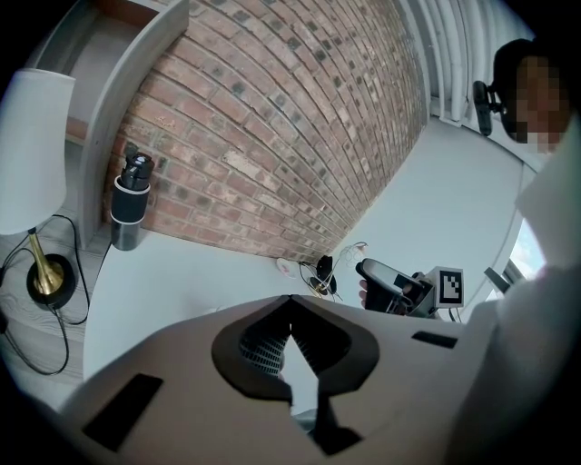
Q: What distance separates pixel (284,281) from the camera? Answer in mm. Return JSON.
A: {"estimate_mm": 675}
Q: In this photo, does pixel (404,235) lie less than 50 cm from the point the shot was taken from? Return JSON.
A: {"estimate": false}
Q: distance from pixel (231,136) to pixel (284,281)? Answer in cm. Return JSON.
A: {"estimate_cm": 65.2}
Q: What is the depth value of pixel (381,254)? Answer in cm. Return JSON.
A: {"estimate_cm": 94.3}
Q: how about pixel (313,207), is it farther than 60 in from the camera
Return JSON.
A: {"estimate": false}
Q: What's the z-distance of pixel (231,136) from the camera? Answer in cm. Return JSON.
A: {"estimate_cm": 33.7}
